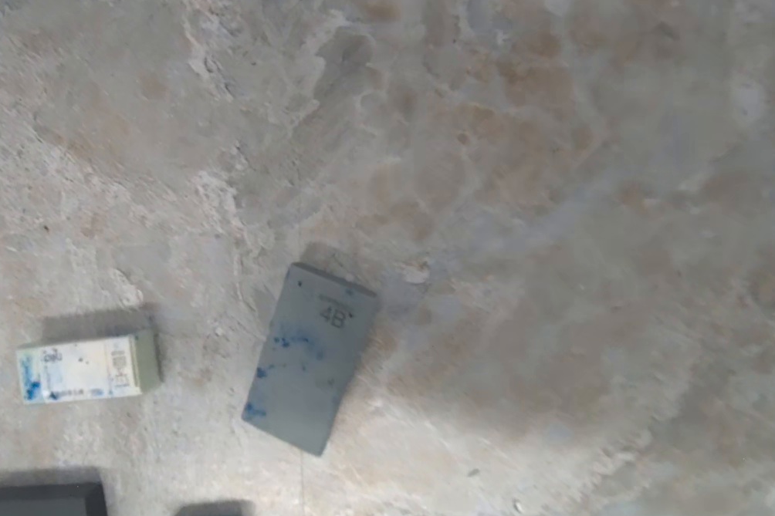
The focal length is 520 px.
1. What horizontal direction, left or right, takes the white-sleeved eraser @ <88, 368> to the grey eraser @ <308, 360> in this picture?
Right
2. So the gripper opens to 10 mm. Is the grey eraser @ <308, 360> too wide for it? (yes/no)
Yes
